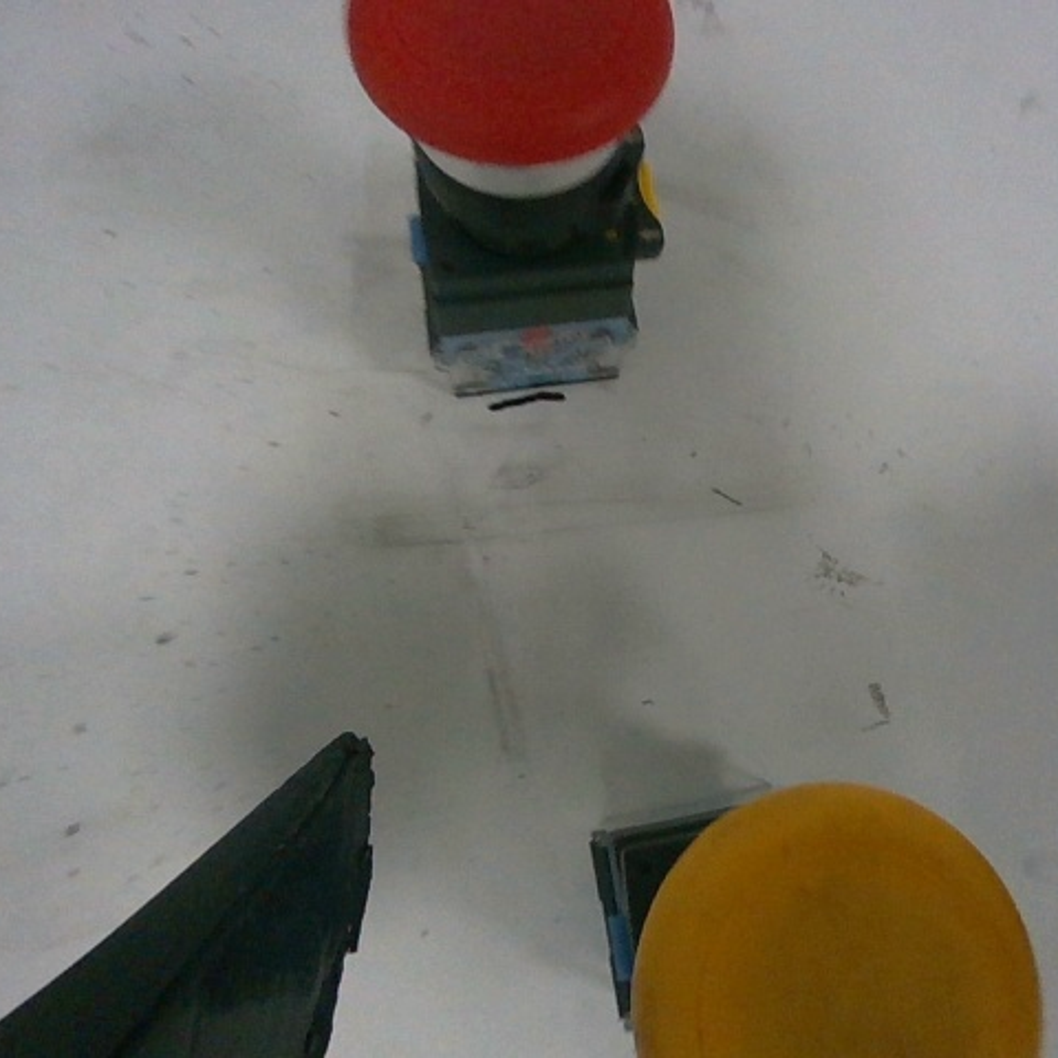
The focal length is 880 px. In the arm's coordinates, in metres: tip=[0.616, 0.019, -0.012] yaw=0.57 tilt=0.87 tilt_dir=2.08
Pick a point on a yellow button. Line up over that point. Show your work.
Yellow button: pixel (834, 929)
Where the gripper would land: (643, 775)
Offset right in the image ≈ 0.010 m
Offset up in the image ≈ -0.020 m
Image right, in the arm's axes = (cos(yaw), sin(yaw)) = (cos(0.57), sin(0.57)) = (0.842, 0.540)
Image up, in the arm's axes = (-sin(yaw), cos(yaw)) = (-0.540, 0.842)
Move = offset right · image right + offset up · image up = 0.010 · (0.842, 0.540) + (-0.020) · (-0.540, 0.842) = (0.019, -0.011) m
Goal = tip + move = (0.616, 0.019) + (0.019, -0.011) = (0.635, 0.008) m
Length of the move = √(0.019² + (-0.011)²) = 0.022 m
Already lined up (within 0.02 m)? 0.022 ≥ 0.02, so no
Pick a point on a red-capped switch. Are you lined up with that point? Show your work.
Red-capped switch: pixel (516, 155)
Where the gripper would land: (643, 775)
Offset right in the image ≈ -0.023 m
Offset up in the image ≈ 0.064 m
Image right, in the arm's axes = (cos(yaw), sin(yaw)) = (cos(0.57), sin(0.57)) = (0.842, 0.540)
Image up, in the arm's axes = (-sin(yaw), cos(yaw)) = (-0.540, 0.842)
Move = offset right · image right + offset up · image up = -0.023 · (0.842, 0.540) + 0.064 · (-0.540, 0.842) = (-0.054, 0.041) m
Goal = tip + move = (0.616, 0.019) + (-0.054, 0.041) = (0.562, 0.060) m
Length of the move = √((-0.054)² + 0.041²) = 0.068 m
Lined up (within 0.02 m)? 0.068 ≥ 0.02, so no
